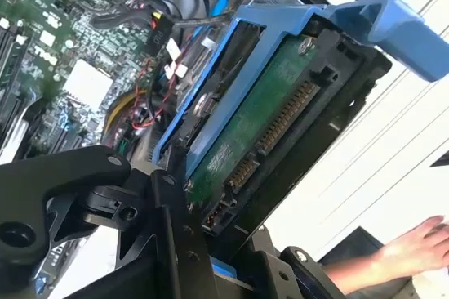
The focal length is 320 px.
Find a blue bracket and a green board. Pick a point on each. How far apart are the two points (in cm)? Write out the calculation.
Blue bracket: pixel (382, 22), depth ≈ 7.7 cm
Green board: pixel (250, 120), depth ≈ 11.5 cm
Offset across the image ≈ 3.0 cm
Depth offset = 11.5 - 7.7 = 3.8 cm
Distance = sqrt(offset across the image^2 + depth offset^2) = sqrt(3.0^2 + 3.8^2) = 4.8 cm
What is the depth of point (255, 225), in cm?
11.6
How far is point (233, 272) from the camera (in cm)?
11.7
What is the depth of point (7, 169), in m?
0.082
